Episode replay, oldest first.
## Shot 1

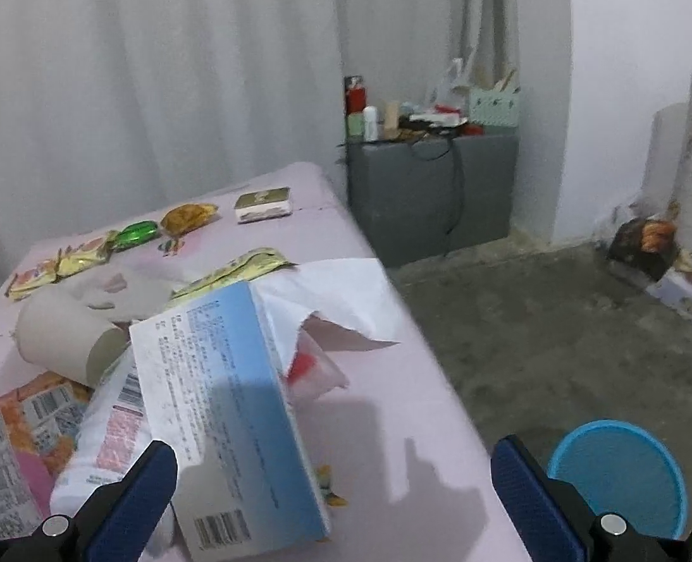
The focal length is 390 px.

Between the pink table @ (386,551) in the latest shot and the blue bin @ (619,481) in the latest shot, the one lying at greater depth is the blue bin.
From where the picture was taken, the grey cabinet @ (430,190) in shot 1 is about 115 centimeters away.
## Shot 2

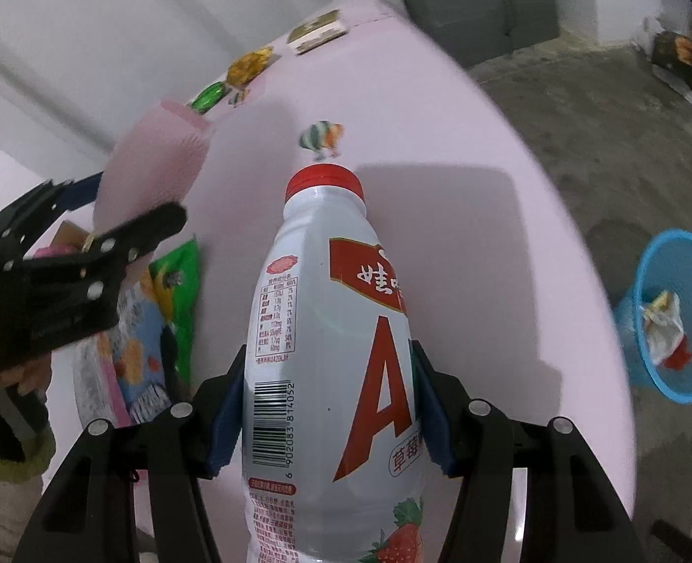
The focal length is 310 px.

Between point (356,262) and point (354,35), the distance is 33 centimeters.
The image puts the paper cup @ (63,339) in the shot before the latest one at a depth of 23 centimeters.
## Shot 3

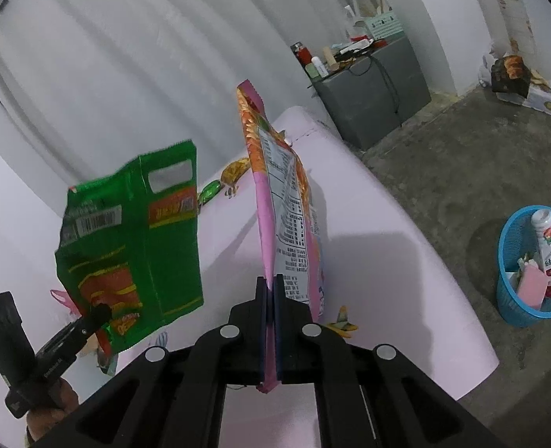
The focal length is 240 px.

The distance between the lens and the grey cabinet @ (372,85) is 89 centimeters.
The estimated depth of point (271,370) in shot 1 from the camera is 17 centimeters.
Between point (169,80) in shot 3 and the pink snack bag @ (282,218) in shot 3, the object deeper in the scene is point (169,80) in shot 3.
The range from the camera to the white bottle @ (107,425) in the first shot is 16 centimeters.
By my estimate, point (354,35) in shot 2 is 27 centimeters from the camera.
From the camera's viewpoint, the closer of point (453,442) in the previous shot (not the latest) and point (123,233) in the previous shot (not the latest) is point (453,442) in the previous shot (not the latest).
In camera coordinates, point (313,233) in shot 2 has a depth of 11 centimeters.
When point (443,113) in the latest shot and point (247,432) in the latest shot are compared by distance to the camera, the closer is point (247,432) in the latest shot.
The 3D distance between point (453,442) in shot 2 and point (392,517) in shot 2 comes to 3 centimeters.
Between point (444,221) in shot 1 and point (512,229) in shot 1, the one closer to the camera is point (444,221) in shot 1.
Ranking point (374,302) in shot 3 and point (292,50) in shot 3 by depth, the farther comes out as point (292,50) in shot 3.
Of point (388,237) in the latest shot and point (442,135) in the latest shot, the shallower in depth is point (388,237) in the latest shot.
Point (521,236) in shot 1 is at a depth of 139 centimeters.
